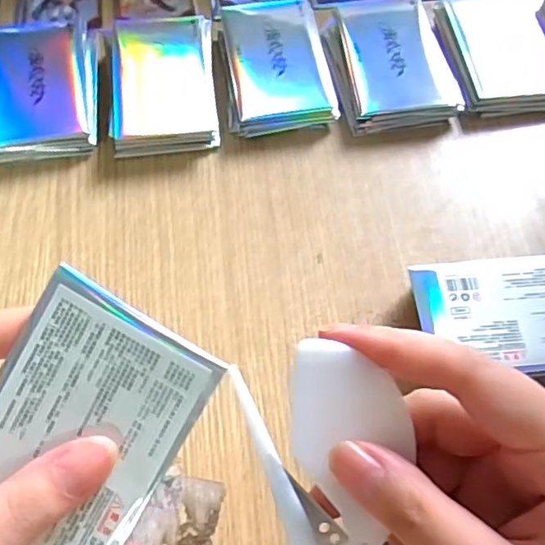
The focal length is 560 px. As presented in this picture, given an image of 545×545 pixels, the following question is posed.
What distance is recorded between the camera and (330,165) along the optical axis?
1.128 ft

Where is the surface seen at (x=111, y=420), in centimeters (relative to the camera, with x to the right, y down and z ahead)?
(-4.7, 4.3, 16.3)

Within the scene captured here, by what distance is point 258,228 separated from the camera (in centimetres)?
32.1

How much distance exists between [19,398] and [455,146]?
29.0 cm

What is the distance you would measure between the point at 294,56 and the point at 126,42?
0.108 meters

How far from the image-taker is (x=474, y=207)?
0.328 meters

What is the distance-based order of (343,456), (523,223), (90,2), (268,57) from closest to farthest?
(343,456)
(523,223)
(268,57)
(90,2)

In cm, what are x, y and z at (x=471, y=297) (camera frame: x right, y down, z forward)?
(9.9, 1.3, 27.5)

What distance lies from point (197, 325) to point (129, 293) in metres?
0.041

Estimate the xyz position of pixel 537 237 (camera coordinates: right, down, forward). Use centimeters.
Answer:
(15.2, -2.0, 31.8)

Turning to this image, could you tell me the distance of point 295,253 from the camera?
313mm

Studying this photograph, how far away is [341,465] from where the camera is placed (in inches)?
6.28

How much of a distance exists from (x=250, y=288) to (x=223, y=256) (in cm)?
2.5

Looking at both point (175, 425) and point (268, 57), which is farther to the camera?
point (268, 57)

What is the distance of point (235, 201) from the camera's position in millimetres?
330

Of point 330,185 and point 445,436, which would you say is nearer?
point 445,436

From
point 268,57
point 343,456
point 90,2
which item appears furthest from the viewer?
point 90,2

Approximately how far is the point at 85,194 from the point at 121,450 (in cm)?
20.8

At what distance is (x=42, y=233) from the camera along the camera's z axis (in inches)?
12.54

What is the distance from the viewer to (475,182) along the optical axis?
0.337 metres

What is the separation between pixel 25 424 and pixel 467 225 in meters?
0.254

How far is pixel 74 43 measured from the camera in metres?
0.368
